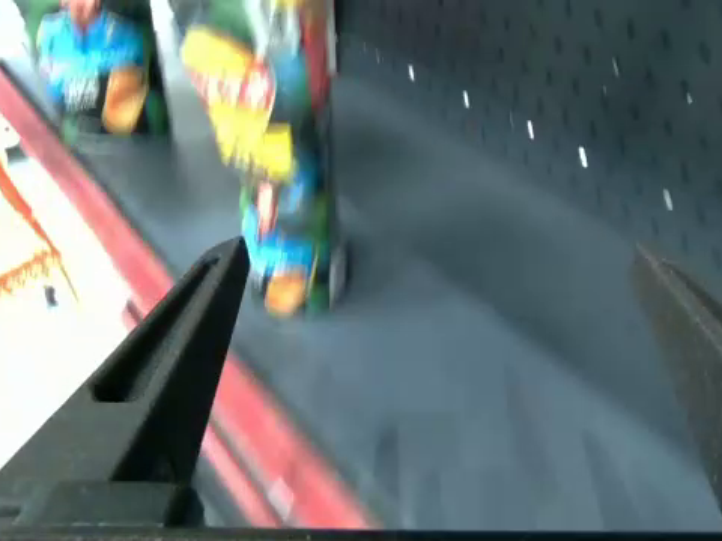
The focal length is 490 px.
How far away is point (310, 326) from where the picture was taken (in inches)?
13.33

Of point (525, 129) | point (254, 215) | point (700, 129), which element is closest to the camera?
point (254, 215)

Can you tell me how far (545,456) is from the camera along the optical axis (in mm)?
270

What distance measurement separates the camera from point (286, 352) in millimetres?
322

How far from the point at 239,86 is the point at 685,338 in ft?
0.626

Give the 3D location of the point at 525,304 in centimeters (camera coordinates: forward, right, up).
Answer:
(35.6, 12.2, -2.5)

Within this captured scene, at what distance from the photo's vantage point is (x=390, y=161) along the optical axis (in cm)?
49.3

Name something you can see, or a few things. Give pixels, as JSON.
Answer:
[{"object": "red strip", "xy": [152, 286]}]

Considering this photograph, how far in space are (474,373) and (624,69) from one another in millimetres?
243

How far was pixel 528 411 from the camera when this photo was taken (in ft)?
0.955

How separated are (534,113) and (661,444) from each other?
0.277 metres

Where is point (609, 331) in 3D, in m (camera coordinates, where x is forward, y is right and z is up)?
(0.337, 0.178, -0.044)

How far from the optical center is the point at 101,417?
0.076 meters

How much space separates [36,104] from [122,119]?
1.052ft

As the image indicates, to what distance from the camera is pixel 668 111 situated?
1.075ft

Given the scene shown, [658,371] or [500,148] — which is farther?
[500,148]

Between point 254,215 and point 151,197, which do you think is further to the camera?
point 151,197

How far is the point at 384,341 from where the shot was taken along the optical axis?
0.330 meters
